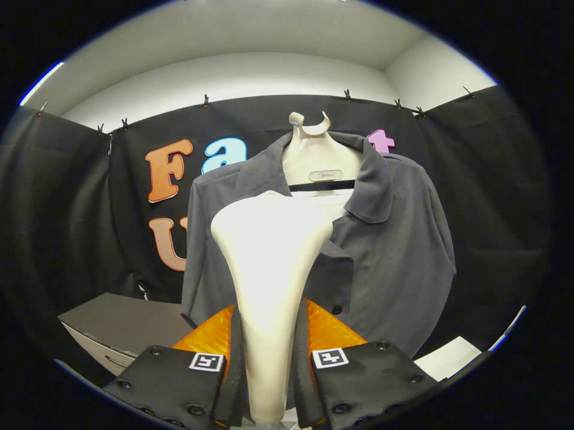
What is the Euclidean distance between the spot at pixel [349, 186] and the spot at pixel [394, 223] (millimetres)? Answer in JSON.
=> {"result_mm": 92}
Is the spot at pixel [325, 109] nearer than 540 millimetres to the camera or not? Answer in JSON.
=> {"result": false}
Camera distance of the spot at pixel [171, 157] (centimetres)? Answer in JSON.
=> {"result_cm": 89.4}
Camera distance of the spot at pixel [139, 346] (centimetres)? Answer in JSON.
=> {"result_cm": 24.5}
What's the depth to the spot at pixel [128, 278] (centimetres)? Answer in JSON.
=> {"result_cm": 80.9}
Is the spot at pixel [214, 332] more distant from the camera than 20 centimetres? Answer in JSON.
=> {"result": false}
